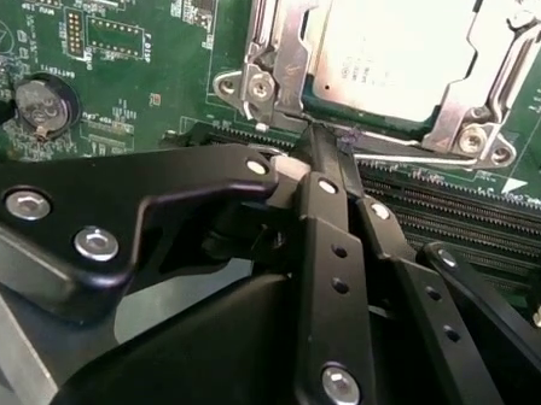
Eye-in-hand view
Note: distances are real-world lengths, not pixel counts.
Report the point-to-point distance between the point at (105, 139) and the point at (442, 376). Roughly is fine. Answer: About 15 cm.
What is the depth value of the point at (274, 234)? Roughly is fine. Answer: About 11 cm.
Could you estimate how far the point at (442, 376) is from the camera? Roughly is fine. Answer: About 7 cm.
